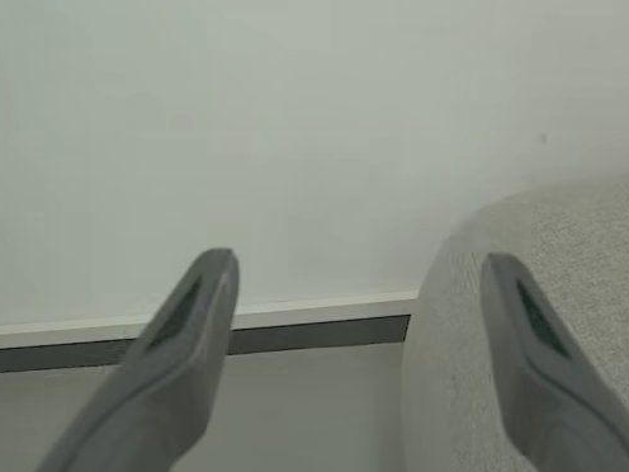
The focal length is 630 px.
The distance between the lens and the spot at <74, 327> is 72.8 centimetres.
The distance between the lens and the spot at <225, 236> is 66.6 centimetres.
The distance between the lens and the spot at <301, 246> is 67.3 centimetres.
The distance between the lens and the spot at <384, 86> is 57.1 centimetres.
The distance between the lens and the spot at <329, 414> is 66.7 centimetres.
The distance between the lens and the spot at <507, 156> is 60.7 centimetres.
